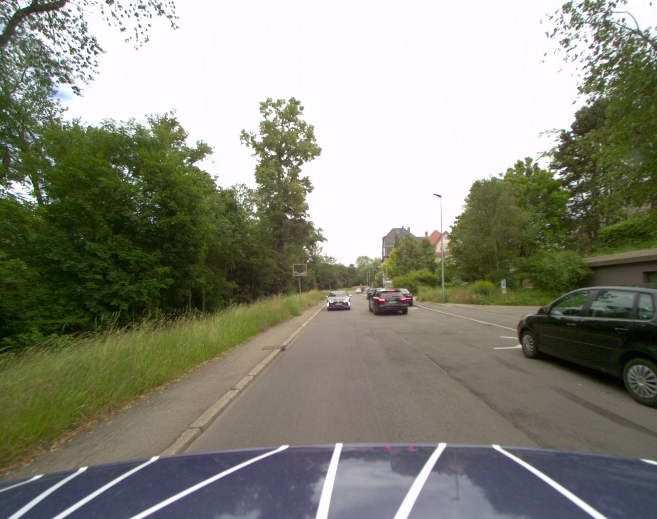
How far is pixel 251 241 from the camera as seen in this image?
35.1 m

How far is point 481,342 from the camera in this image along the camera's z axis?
7931 millimetres

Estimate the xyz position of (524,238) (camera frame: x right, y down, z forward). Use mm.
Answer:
(14447, -1529, 22212)

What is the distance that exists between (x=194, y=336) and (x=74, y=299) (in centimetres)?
1084

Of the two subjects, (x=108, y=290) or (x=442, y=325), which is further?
(x=108, y=290)

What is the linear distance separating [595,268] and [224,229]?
26.1 m

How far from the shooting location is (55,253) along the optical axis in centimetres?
1377

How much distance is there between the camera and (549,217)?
82.6ft

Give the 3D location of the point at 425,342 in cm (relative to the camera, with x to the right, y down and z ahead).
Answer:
(278, 236, 835)

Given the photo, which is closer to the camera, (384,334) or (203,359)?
(203,359)

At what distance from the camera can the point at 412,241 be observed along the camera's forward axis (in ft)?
190

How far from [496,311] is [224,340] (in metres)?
14.0

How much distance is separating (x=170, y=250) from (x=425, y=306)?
16271 millimetres

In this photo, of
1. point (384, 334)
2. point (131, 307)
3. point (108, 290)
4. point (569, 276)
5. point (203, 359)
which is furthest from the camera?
point (569, 276)

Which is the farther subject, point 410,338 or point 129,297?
point 129,297

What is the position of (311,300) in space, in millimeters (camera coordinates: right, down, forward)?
(-1605, 4006, 29100)

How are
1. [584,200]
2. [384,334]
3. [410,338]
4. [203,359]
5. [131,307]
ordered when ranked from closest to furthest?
[203,359] < [410,338] < [384,334] < [131,307] < [584,200]

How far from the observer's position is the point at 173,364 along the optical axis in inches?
226

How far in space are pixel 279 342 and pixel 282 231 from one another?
62.8 ft

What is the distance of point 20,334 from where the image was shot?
12453 millimetres

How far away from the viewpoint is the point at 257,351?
829cm

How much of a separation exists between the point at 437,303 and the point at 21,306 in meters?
22.4

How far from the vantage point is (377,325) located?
493 inches
